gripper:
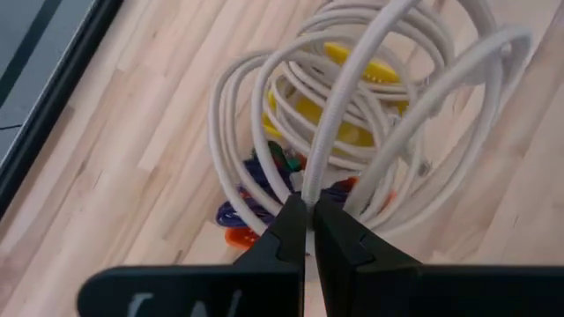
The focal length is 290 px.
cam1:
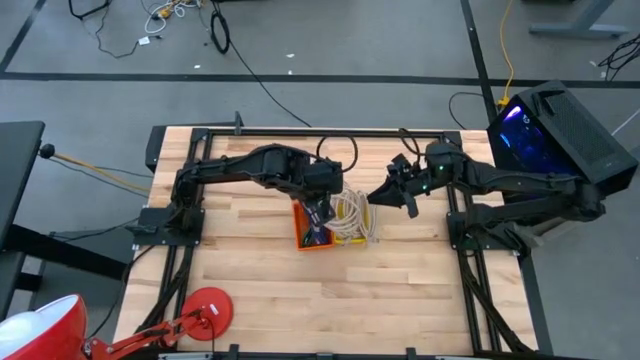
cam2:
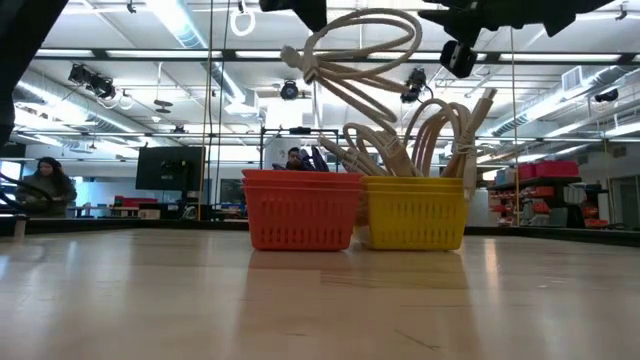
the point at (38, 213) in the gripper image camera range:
38 centimeters
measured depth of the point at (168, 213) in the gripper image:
38 centimeters
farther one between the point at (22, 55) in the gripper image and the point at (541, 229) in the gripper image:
the point at (22, 55) in the gripper image
